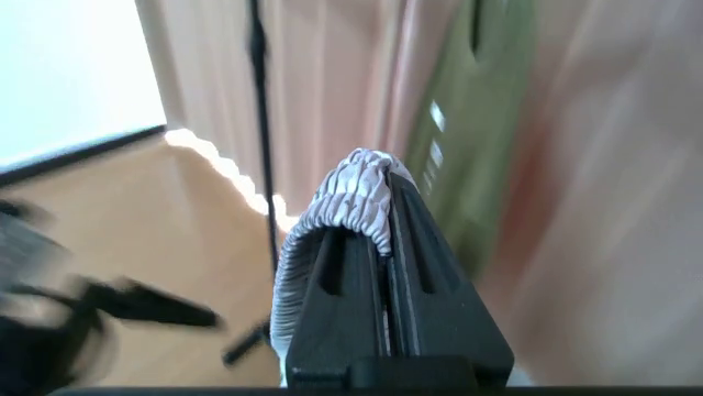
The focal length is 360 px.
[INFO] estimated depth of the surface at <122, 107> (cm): 155.4
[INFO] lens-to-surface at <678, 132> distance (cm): 47.4
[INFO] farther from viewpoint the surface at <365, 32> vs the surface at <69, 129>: surface at <69, 129>
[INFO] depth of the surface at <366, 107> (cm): 76.7
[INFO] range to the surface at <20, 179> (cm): 142.4
